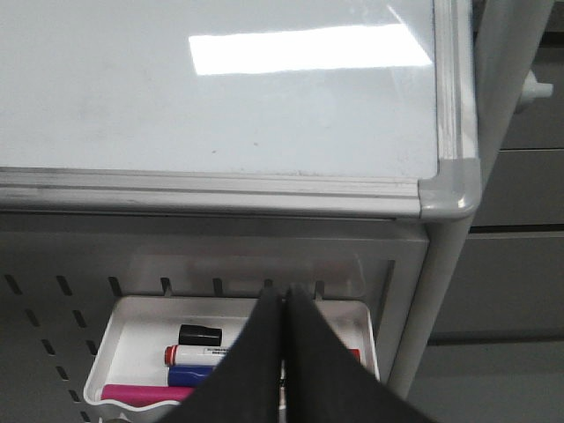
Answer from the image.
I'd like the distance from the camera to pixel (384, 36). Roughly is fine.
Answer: 24 cm
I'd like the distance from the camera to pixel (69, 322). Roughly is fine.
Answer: 38 cm
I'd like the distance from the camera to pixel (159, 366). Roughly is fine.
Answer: 32 cm
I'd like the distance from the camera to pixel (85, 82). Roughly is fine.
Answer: 24 cm
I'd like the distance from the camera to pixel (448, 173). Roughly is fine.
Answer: 23 cm
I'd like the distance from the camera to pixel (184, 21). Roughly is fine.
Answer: 24 cm
